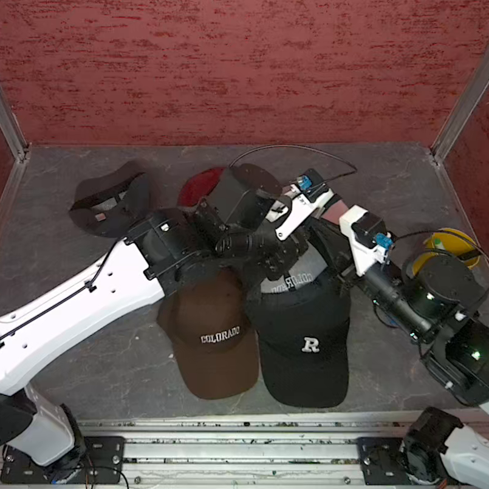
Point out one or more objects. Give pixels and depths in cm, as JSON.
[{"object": "black baseball cap letter R", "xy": [310, 365], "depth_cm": 84.8}]
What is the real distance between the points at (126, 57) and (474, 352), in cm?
88.6
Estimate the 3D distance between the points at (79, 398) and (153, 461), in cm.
17.7
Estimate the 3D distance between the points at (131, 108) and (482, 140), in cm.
89.2
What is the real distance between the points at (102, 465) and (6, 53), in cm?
89.3
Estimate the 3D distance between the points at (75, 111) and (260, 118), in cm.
49.6
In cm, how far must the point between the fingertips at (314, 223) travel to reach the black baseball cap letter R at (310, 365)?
34.9
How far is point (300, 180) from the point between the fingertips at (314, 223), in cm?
14.9
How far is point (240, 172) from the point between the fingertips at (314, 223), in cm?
22.4
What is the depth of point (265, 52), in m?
1.023
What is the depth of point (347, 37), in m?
0.997
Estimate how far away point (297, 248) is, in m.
0.559
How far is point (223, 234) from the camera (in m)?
0.476
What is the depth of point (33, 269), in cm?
99.6
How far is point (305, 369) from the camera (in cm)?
84.7
